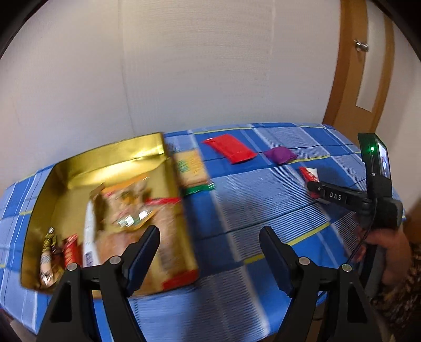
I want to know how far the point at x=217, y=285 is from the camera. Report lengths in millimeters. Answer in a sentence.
Seen from the camera, the point at x=217, y=285 lies at a depth of 161 millimeters.
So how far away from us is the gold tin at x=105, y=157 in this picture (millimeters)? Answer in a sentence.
The gold tin at x=105, y=157 appears at a camera distance of 289 millimeters.
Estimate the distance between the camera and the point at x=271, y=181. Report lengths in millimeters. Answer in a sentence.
The distance from the camera to the point at x=271, y=181 is 280 millimeters.
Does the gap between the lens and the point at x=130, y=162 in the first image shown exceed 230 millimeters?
Yes.
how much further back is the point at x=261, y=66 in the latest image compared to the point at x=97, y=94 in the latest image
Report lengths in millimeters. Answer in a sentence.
The extra depth of the point at x=261, y=66 in the latest image over the point at x=97, y=94 in the latest image is 75 millimeters.
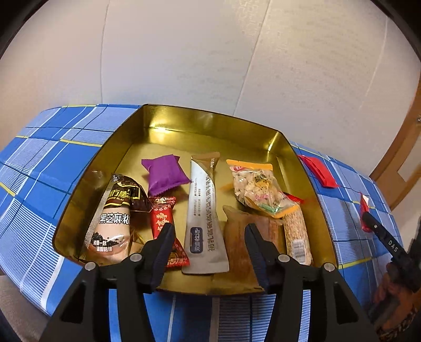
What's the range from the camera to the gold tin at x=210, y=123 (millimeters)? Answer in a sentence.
The image puts the gold tin at x=210, y=123 at a depth of 292 millimeters.
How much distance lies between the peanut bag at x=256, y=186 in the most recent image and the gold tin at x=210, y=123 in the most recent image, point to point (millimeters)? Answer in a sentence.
The segment joining the peanut bag at x=256, y=186 in the most recent image and the gold tin at x=210, y=123 in the most recent image has a length of 162 millimeters.
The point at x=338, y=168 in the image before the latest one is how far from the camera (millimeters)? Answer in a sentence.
The distance from the camera to the point at x=338, y=168 in the image before the latest one is 317 millimeters.
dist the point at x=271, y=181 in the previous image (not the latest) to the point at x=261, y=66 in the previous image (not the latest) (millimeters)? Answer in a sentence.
The actual distance between the point at x=271, y=181 in the previous image (not the latest) and the point at x=261, y=66 in the previous image (not the latest) is close to 346 millimeters.
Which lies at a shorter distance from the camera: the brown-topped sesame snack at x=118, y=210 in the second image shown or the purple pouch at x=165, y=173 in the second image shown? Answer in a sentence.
Looking at the brown-topped sesame snack at x=118, y=210 in the second image shown and the purple pouch at x=165, y=173 in the second image shown, what sits nearer the lens is the brown-topped sesame snack.
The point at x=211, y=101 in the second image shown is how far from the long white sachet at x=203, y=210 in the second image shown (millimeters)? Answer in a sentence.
Taking depth into account, the long white sachet at x=203, y=210 in the second image shown and the point at x=211, y=101 in the second image shown are 313 millimeters apart.
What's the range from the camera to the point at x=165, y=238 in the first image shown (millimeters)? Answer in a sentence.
The range from the camera to the point at x=165, y=238 in the first image shown is 172 millimeters.
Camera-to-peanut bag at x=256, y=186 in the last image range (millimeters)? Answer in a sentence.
In camera coordinates, the peanut bag at x=256, y=186 in the last image has a depth of 195 millimeters.
